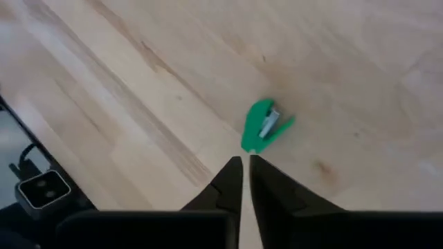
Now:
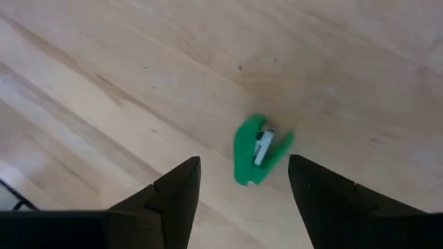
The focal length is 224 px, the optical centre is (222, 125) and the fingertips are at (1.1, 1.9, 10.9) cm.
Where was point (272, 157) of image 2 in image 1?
[274, 133]
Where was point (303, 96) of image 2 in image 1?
[308, 89]
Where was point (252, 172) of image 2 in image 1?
[256, 142]
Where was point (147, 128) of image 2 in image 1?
[173, 95]
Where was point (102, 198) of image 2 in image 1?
[116, 152]
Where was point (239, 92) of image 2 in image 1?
[259, 77]
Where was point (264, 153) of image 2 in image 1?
[268, 128]
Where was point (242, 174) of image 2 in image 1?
[247, 143]
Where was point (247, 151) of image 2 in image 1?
[255, 125]
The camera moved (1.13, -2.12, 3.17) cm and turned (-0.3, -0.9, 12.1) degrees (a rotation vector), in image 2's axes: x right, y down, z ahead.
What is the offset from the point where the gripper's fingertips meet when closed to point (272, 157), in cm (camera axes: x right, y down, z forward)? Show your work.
In image 1: (274, 133)
Lens distortion: small
Corrected for the turn = (274, 133) rotated by (0.3, 0.9, -12.1) degrees = (278, 120)
Disparity in y = 120 − 157 = -37 px
Pixels from centre = 120 − 125 = -5 px
Depth = (focal length × move down − pixels from centre × move ahead) / disparity = (224 × (-2.12) − (-5) × 3.17) / (-37) = (-474.88 − (-15.85)) / (-37) = -459.03 / (-37) = 12.4 cm
Right of the camera = (x − centre x) × depth / focal length = (272 − 222) × 12.4 / 224 = 2.8 cm
Down from the camera = (y − centre y) × depth / focal length = (157 − 125) × 12.4 / 224 = 1.8 cm
From the fingertips = (right, down, depth) − fingertips = (2.8, 1.8, 12.4) − (1.1, 1.9, 10.9) = (1.7, -0.1, 1.5) cm
Would the fingertips close on that exact spot? maybe
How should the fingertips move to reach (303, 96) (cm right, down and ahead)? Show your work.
In image 1: (308, 89)
Lens distortion: small
Corrected for the turn = (308, 89) rotated by (0.3, 0.9, -12.1) degrees = (302, 70)
Disparity in y = 70 − 96 = -26 px
Pixels from centre = 70 − 125 = -55 px
Depth = (focal length × move down − pixels from centre × move ahead) / disparity = (224 × (-2.12) − (-55) × 3.17) / (-26) = (-474.88 − (-174.35)) / (-26) = -300.53 / (-26) = 11.6 cm
Right of the camera = (x − centre x) × depth / focal length = (303 − 222) × 11.6 / 224 = 4.2 cm
Down from the camera = (y − centre y) × depth / focal length = (96 − 125) × 11.6 / 224 = -1.5 cm
From the fingertips = (right, down, depth) − fingertips = (4.2, -1.5, 11.6) − (1.1, 1.9, 10.9) = (3.1, -3.4, 0.7) cm
Would the fingertips close on that exact spot? no
